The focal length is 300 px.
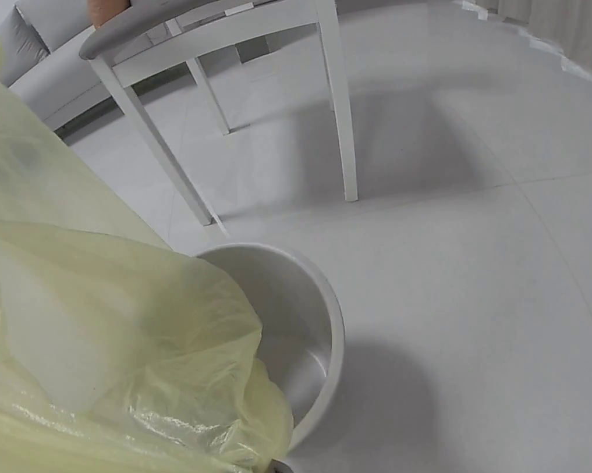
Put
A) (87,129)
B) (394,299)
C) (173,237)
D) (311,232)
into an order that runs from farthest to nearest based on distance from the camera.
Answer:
(87,129)
(173,237)
(311,232)
(394,299)

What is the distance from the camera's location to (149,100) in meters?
1.341

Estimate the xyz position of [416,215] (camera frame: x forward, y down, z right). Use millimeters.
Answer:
(587, -46, 236)

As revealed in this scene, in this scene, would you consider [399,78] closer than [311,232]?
No

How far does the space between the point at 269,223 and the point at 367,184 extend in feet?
0.753

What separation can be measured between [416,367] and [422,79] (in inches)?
34.35

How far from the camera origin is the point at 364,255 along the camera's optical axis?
555mm

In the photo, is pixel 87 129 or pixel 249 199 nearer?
pixel 249 199

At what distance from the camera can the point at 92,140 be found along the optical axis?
1.274 meters

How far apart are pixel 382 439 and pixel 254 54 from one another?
1.435m

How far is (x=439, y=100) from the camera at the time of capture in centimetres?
81.7

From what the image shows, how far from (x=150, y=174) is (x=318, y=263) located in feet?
2.150

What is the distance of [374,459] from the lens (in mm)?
342

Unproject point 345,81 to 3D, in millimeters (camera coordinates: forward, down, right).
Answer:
(448, -236, 78)

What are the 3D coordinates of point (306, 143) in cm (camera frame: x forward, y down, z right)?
(79.7, -24.2, 3.0)

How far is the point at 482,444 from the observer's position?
1.067 feet

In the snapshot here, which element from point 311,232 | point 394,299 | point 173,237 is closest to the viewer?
point 394,299

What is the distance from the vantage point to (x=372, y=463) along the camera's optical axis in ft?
1.110

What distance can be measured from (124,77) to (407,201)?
21.93 inches

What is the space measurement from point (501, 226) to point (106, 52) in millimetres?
734

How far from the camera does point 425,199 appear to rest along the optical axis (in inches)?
23.92

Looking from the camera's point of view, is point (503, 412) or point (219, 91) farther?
point (219, 91)

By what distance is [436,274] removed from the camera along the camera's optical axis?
0.503 metres
